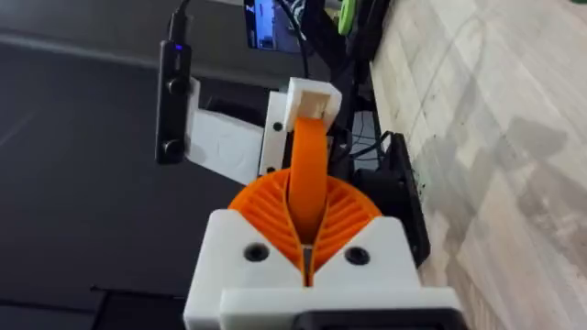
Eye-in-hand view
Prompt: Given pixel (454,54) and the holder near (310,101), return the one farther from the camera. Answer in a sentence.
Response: Comparing pixel (454,54) with the holder near (310,101), the object at greater depth is pixel (454,54).

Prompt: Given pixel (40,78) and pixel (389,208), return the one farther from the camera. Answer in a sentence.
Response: Comparing pixel (40,78) with pixel (389,208), the object at greater depth is pixel (40,78).

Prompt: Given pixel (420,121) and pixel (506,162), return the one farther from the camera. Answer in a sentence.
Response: Comparing pixel (420,121) with pixel (506,162), the object at greater depth is pixel (420,121).

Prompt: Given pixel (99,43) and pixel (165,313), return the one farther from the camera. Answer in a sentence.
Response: Comparing pixel (99,43) with pixel (165,313), the object at greater depth is pixel (99,43).

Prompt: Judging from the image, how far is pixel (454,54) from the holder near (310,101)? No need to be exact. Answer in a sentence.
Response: The distance separating pixel (454,54) and the holder near (310,101) is roughly 247 millimeters.

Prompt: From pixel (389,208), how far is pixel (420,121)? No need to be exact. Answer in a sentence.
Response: The segment joining pixel (389,208) and pixel (420,121) has a length of 127 millimeters.

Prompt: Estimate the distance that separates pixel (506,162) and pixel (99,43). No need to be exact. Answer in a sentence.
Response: The segment joining pixel (506,162) and pixel (99,43) has a length of 3650 millimeters.

